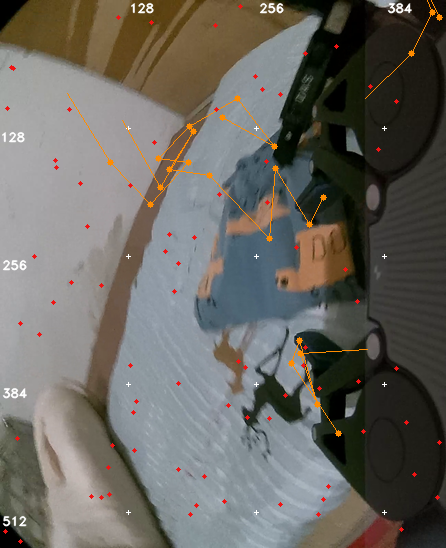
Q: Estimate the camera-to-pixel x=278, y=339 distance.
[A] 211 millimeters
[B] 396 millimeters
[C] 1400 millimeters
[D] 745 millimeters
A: A
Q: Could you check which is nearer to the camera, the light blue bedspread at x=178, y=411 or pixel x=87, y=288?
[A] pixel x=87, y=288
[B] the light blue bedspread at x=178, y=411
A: B
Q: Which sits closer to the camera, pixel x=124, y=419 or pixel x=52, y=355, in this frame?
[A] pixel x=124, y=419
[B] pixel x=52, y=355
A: A
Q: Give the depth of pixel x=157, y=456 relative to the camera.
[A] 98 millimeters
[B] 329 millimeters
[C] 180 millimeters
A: B
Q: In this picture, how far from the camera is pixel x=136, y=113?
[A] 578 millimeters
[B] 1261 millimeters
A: B
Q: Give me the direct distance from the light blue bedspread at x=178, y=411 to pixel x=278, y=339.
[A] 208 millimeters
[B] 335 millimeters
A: A
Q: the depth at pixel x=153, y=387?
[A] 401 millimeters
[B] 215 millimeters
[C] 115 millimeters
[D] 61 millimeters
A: A
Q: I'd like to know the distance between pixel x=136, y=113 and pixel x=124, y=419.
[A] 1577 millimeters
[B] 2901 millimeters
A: A
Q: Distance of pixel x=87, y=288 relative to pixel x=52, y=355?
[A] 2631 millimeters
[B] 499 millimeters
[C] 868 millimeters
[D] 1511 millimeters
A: B
